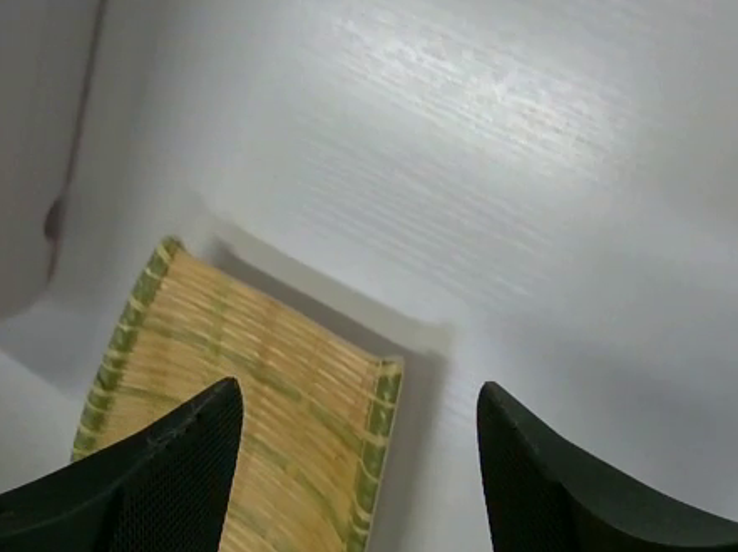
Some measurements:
Relative to the gripper, the yellow woven tray at 194,327 is on the left.
Depth-wise, along the approach, the yellow woven tray at 194,327 lies in front of the fingers by 10.7 centimetres.
